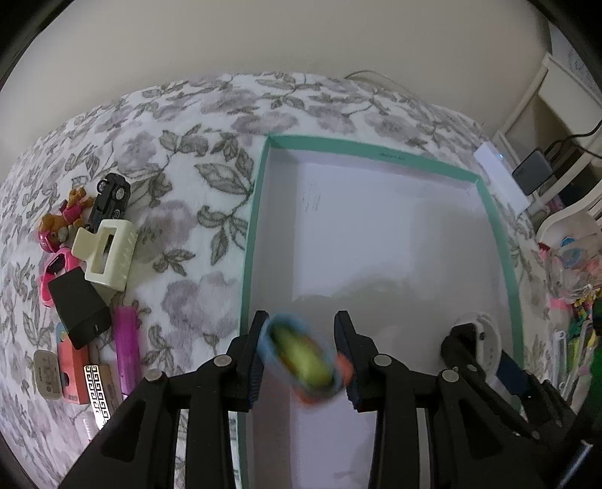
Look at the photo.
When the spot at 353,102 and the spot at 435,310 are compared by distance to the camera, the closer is the spot at 435,310.
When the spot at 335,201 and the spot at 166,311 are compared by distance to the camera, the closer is the spot at 166,311.
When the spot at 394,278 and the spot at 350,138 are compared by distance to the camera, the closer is the spot at 394,278.
